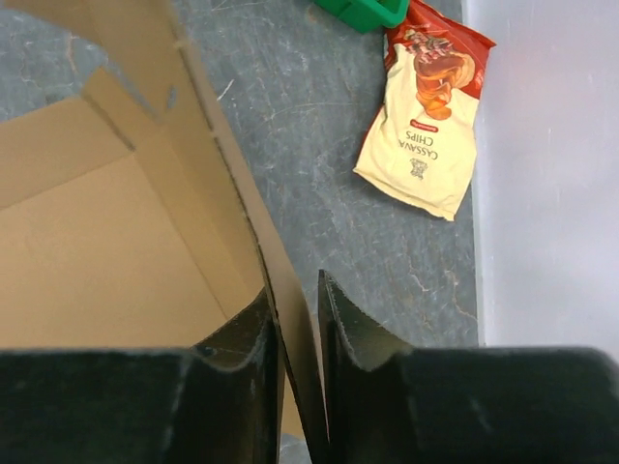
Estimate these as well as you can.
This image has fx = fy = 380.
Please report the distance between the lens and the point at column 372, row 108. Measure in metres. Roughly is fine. 0.50m
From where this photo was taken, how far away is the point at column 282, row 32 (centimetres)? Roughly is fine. 44cm
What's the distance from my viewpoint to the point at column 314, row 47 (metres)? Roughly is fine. 0.46m
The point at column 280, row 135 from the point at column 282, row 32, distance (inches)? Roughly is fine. 5in
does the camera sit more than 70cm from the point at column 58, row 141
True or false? false
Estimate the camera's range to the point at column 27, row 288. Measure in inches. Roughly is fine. 13in
